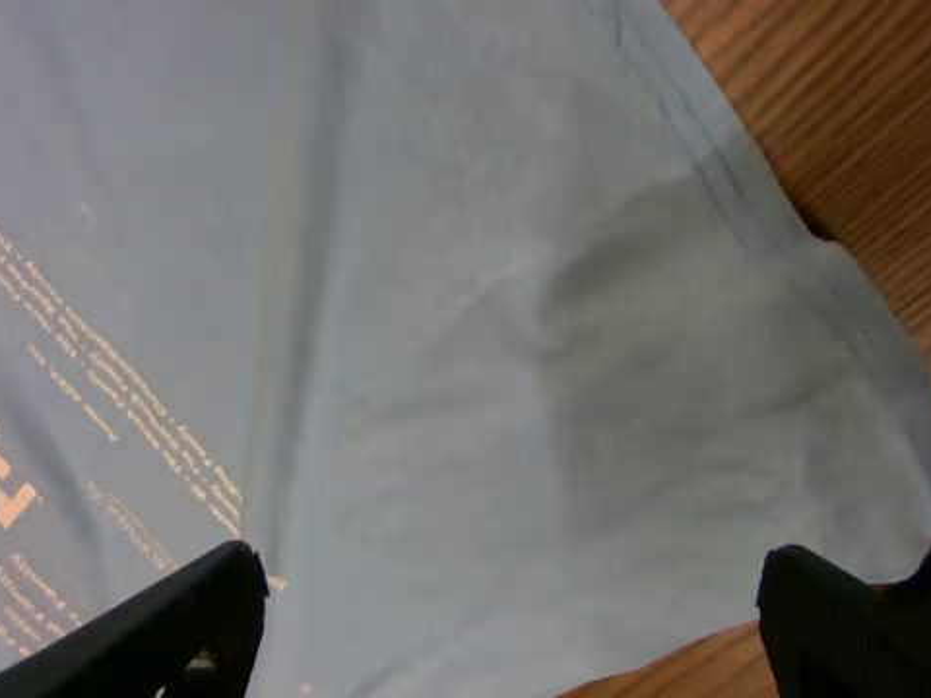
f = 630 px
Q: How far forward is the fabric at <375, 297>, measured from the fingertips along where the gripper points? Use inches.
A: Roughly 5.4 in
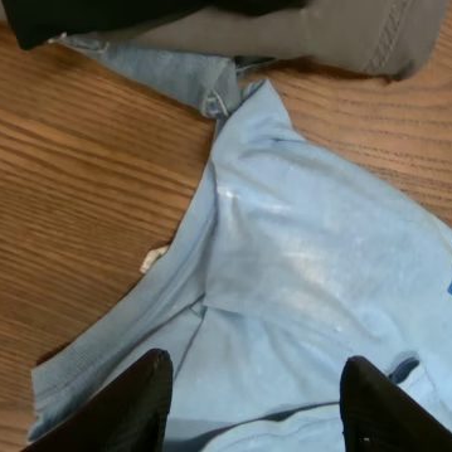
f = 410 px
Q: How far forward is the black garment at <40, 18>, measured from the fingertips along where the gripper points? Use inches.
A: Roughly 4.4 in
